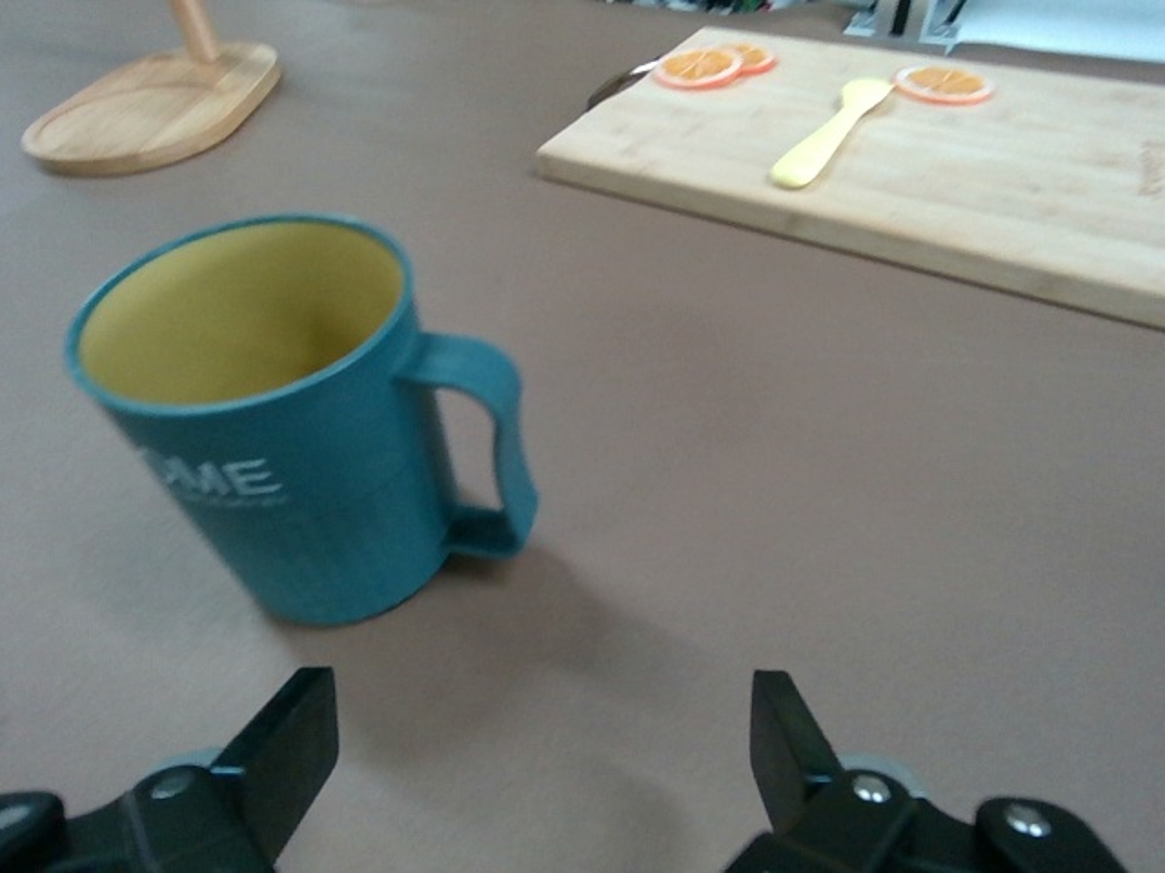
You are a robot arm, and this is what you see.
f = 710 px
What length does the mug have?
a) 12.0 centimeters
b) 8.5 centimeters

a) 12.0 centimeters

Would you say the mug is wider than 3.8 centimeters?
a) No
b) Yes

b) Yes

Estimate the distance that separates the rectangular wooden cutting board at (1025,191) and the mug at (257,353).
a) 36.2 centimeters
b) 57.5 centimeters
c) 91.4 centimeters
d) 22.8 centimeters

a) 36.2 centimeters

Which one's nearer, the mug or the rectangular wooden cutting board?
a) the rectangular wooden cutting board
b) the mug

b) the mug

